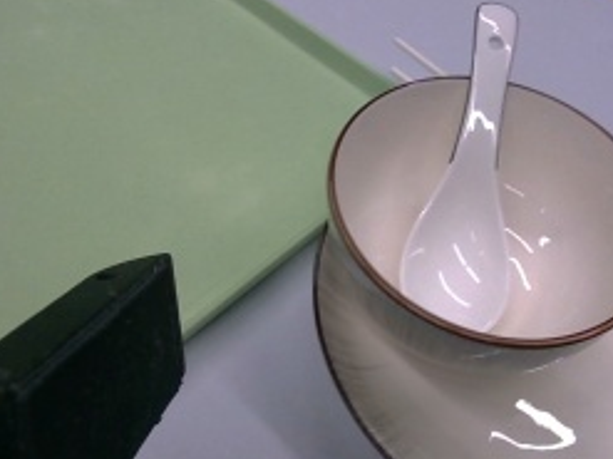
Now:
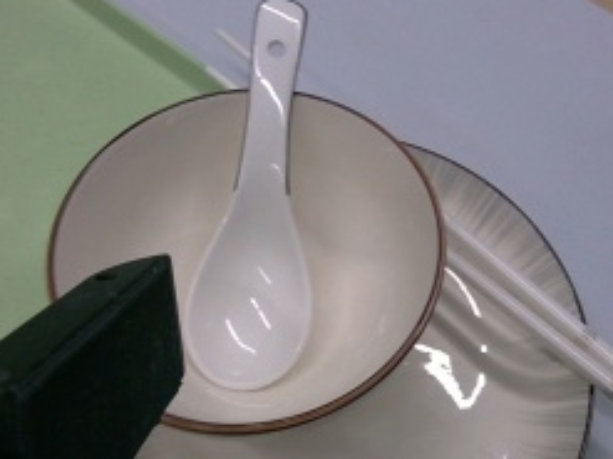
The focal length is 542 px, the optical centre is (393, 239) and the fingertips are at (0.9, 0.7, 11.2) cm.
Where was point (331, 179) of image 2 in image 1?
[534, 161]
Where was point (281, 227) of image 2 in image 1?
[488, 197]
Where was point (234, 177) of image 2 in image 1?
[450, 151]
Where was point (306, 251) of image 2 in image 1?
[506, 222]
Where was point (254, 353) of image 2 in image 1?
[464, 304]
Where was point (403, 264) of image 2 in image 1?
[609, 245]
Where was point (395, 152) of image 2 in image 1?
[603, 140]
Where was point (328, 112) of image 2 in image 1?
[538, 102]
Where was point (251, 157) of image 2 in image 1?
[469, 135]
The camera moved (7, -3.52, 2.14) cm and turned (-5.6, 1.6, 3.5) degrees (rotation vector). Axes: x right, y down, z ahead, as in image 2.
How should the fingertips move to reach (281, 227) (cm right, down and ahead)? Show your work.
In image 1: (488, 197)
Lens distortion: small
Without the rotation = (488, 197) rotated by (5.6, -1.6, -3.5) degrees = (469, 138)
Parallax in x = 469 − 281 = 188 px
Pixels from centre = 469 − 393 = 76 px
Depth = (focal length × move right − pixels from centre × move ahead) ÷ parallax = (542 × 7 − 76 × 2.14) ÷ 188 = (3794 − 162.64) ÷ 188 = 3631.36 ÷ 188 = 19.3 cm
Right of the camera = (x − centre x) × depth ÷ focal length = (281 − 393) × 19.3 ÷ 542 = -4.0 cm
Down from the camera = (y − centre y) × depth ÷ focal length = (227 − 239) × 19.3 ÷ 542 = -0.4 cm
Offset = (right, down, depth) − fingertips = (-4.0, -0.4, 19.3) − (0.9, 0.7, 11.2) = (-4.9, -1.1, 8.1) cm
Between the fingers? no
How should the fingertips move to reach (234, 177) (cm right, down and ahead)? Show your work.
In image 1: (450, 151)
Lens distortion: small
Without the rotation = (450, 151) rotated by (5.6, -1.6, -3.5) degrees = (429, 93)
Parallax in x = 429 − 234 = 195 px
Pixels from centre = 429 − 393 = 36 px
Depth = (focal length × move right − pixels from centre × move ahead) ÷ parallax = (542 × 7 − 36 × 2.14) ÷ 195 = (3794 − 77.04) ÷ 195 = 3716.96 ÷ 195 = 19.1 cm
Right of the camera = (x − centre x) × depth ÷ focal length = (234 − 393) × 19.1 ÷ 542 = -5.6 cm
Down from the camera = (y − centre y) × depth ÷ focal length = (177 − 239) × 19.1 ÷ 542 = -2.2 cm
Offset = (right, down, depth) − fingertips = (-5.6, -2.2, 19.1) − (0.9, 0.7, 11.2) = (-6.5, -2.9, 7.9) cm
Between the fingers? no
